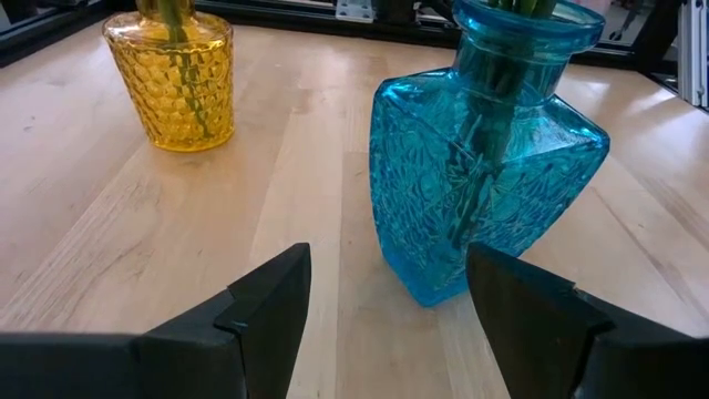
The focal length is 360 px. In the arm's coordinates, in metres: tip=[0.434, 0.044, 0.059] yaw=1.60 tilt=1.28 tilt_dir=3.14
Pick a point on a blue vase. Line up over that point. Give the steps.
Blue vase: at (476, 166)
Spot straight below the gripper: (366, 373)
Offset right in the image ≈ 0.022 m
Offset up in the image ≈ 0.014 m
Image right, in the arm's axes = (cos(yaw), sin(yaw)) = (cos(1.60), sin(1.60)) = (-0.029, 1.000)
Image up, in the arm's axes = (-sin(yaw), cos(yaw)) = (-1.000, -0.029)
Move = offset right × image right + offset up × image up = 0.022 × (-0.029, 1.000) + 0.014 × (-1.000, -0.029) = (-0.015, 0.022) m
Goal = tip + move = (0.434, 0.044) + (-0.015, 0.022) = (0.419, 0.066) m
Length of the move = √((-0.015)² + 0.022²) = 0.027 m
Already lined up (within 0.02 m)? 0.027 ≥ 0.02, so no
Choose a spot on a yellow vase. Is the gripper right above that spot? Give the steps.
Yellow vase: at (172, 77)
Spot straight below the gripper: (366, 373)
Offset right in the image ≈ -0.125 m
Offset up in the image ≈ 0.145 m
Image right, in the arm's axes = (cos(yaw), sin(yaw)) = (cos(1.60), sin(1.60)) = (-0.029, 1.000)
Image up, in the arm's axes = (-sin(yaw), cos(yaw)) = (-1.000, -0.029)
Move = offset right × image right + offset up × image up = -0.125 × (-0.029, 1.000) + 0.145 × (-1.000, -0.029) = (-0.141, -0.129) m
Goal = tip + move = (0.434, 0.044) + (-0.141, -0.129) = (0.293, -0.085) m
Length of the move = √((-0.141)² + (-0.129)²) = 0.191 m
Lined up (within 0.02 m)? 0.191 ≥ 0.02, so no
